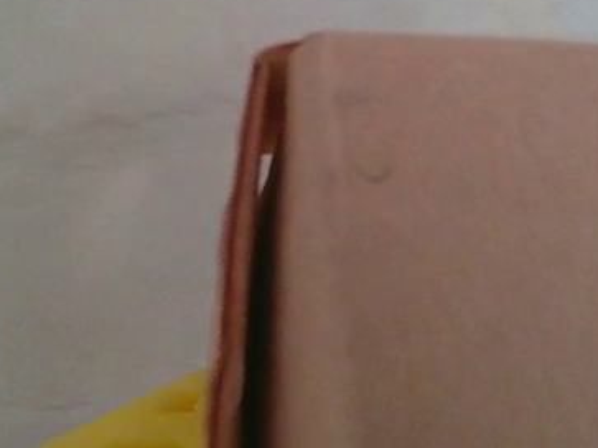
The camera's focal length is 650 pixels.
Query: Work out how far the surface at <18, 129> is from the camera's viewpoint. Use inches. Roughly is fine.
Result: 6 in
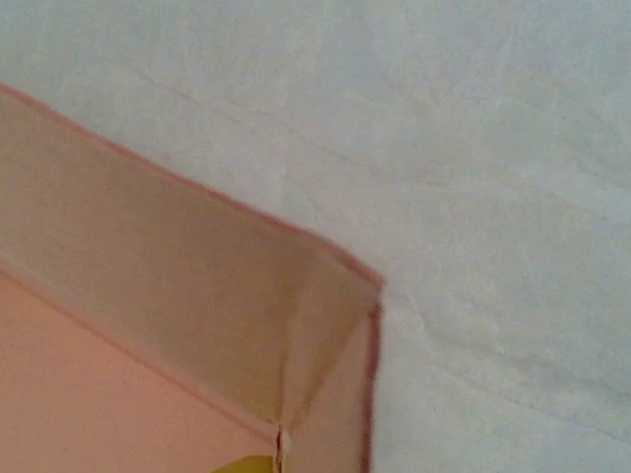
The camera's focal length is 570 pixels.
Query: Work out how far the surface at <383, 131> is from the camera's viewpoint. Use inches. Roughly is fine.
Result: 9 in
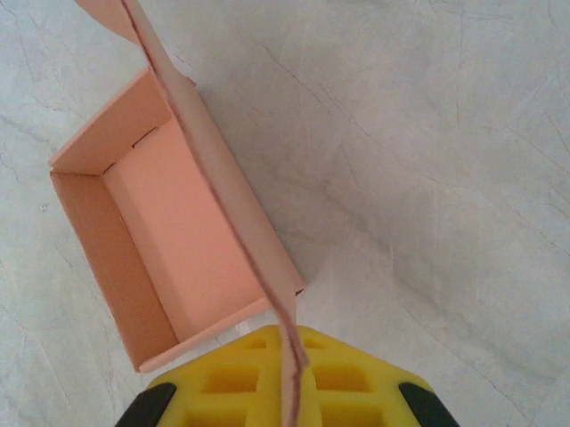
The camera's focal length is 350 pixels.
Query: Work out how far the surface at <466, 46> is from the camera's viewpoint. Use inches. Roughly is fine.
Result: 7 in
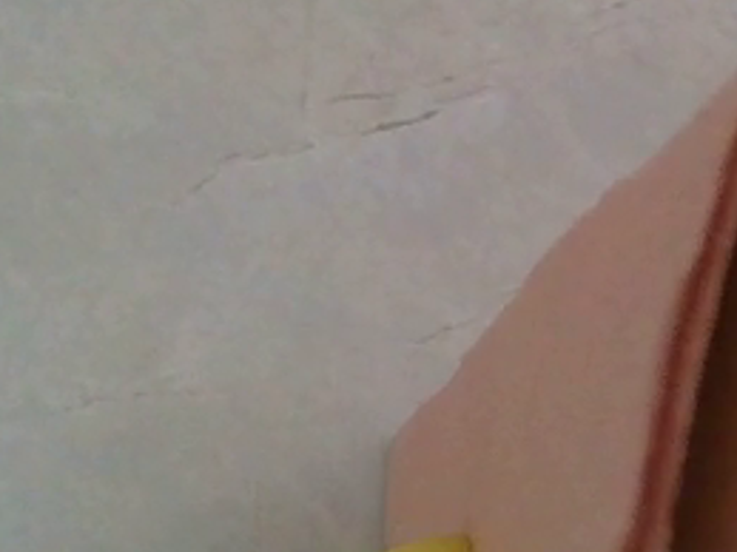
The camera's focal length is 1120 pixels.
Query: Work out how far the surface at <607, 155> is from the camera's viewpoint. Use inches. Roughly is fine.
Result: 6 in
